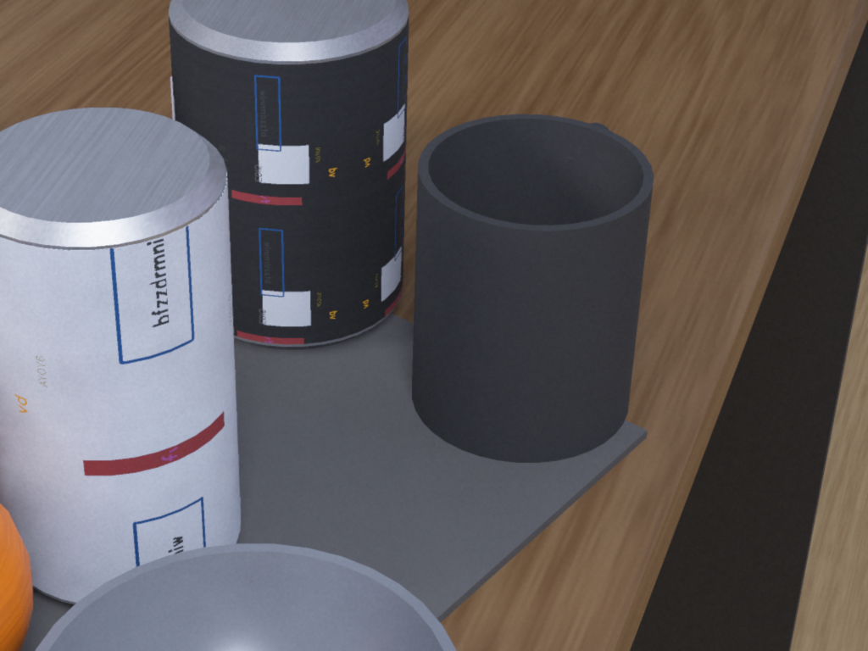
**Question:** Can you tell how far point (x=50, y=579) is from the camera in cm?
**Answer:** 49.0 cm

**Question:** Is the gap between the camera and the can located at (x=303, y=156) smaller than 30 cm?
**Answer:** no

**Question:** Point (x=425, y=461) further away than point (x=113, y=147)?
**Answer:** yes

